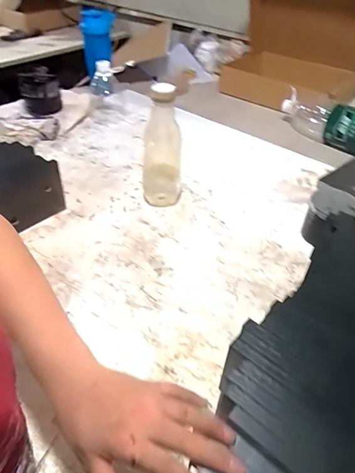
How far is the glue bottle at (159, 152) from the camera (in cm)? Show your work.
Edges: (161, 82), (161, 207)
Actual span ≈ 23.1 cm
Span in pixels = 207 - 82 = 125 px
Focal length ≈ 360 px
Depth = focal length * actual span / span in pixels = 360 * 23.1 / 125 = 66.5 cm
